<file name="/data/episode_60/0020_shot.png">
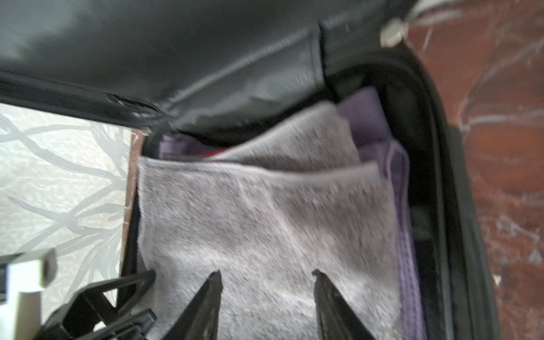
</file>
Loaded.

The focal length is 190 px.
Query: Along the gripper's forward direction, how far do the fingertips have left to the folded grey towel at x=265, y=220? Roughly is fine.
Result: Roughly 6 cm.
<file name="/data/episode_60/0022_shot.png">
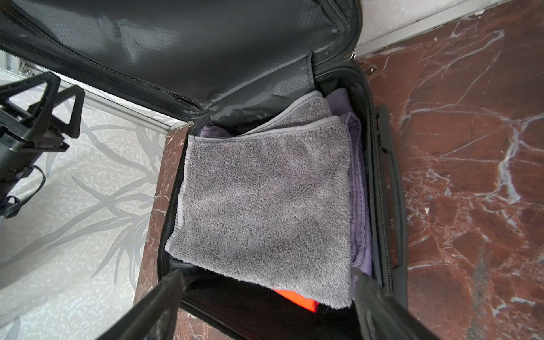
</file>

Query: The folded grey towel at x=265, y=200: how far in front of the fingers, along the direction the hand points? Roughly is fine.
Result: Roughly 15 cm.
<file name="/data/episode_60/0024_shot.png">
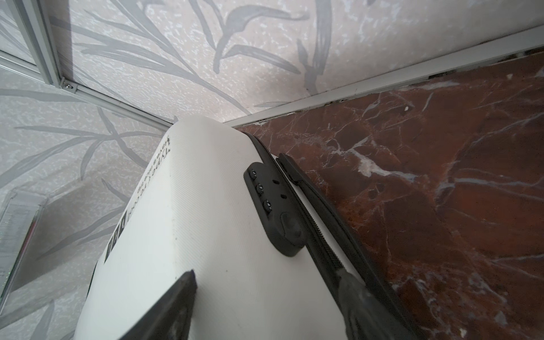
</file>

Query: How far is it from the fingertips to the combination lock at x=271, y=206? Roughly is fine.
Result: Roughly 6 cm.
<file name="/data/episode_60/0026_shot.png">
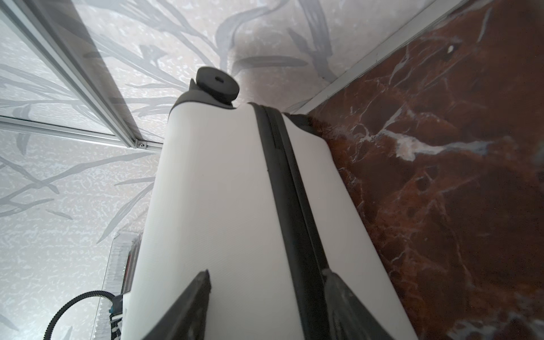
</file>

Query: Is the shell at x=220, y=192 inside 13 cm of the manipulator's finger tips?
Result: Yep.
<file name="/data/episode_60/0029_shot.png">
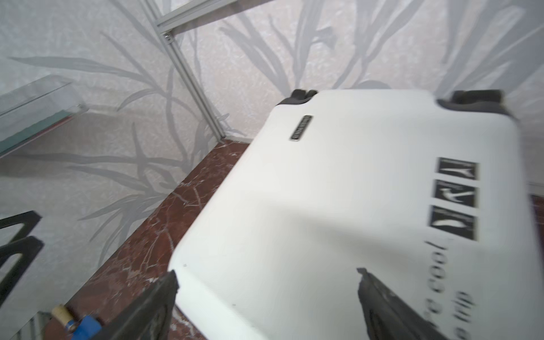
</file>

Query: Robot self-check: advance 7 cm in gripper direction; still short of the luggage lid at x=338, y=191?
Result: Yep.
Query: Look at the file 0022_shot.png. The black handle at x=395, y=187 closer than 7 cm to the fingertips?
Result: Nope.
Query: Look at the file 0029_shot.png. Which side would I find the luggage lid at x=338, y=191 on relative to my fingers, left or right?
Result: Right.
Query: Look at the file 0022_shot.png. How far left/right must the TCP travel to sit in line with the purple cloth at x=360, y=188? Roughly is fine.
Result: 11 cm to the right.
